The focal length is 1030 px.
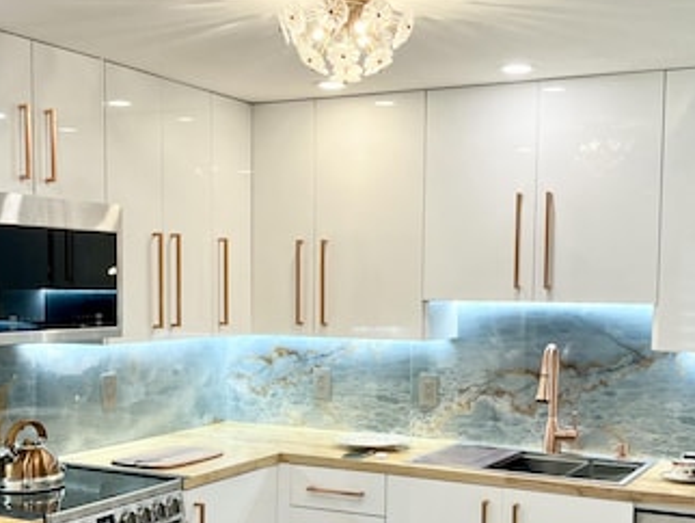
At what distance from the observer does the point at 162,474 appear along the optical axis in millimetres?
3413

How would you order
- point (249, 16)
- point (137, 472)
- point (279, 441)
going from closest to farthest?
point (249, 16) < point (137, 472) < point (279, 441)

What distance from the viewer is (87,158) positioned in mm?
3413

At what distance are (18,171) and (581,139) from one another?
6.29ft

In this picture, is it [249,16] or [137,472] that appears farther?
[137,472]

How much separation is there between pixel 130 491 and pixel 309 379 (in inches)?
59.3

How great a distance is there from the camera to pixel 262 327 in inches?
168

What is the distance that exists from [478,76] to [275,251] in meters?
1.12

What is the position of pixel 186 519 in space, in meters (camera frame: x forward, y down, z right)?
(3.35, 0.85, -0.53)

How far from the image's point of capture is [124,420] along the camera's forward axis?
13.2ft

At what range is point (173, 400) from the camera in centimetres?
433

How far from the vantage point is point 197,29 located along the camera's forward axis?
3073 mm

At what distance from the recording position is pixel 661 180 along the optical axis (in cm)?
359

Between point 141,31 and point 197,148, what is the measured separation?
0.91 metres

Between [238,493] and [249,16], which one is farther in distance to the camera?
[238,493]

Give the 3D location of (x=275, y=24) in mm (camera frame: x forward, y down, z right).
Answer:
(3022, -671, -208)

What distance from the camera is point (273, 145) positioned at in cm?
430

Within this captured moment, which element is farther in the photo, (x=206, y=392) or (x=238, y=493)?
(x=206, y=392)

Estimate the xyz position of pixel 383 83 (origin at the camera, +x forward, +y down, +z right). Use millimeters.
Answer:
(3889, -651, 130)

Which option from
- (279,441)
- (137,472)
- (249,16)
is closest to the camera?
(249,16)

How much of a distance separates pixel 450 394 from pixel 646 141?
50.6 inches

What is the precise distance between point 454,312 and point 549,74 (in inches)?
40.7

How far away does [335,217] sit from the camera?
4151mm
